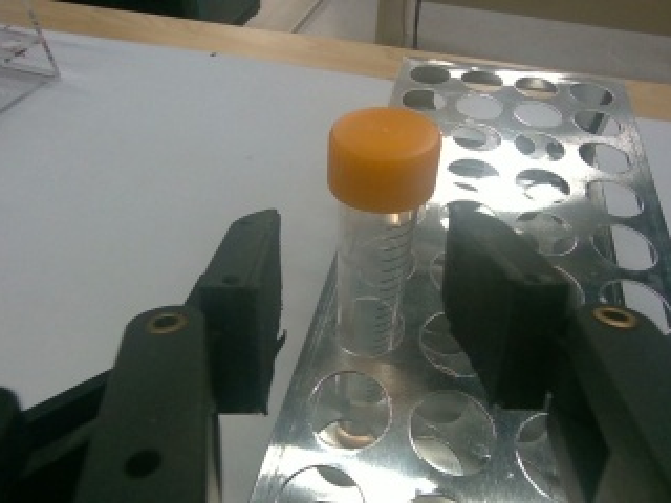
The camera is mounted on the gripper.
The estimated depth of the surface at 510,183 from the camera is 0.160m.
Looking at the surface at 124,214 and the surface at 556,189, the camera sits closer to the surface at 556,189.
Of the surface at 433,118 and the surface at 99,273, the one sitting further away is the surface at 99,273.
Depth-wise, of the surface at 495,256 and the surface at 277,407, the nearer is the surface at 495,256.
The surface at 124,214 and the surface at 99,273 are 0.041m apart.
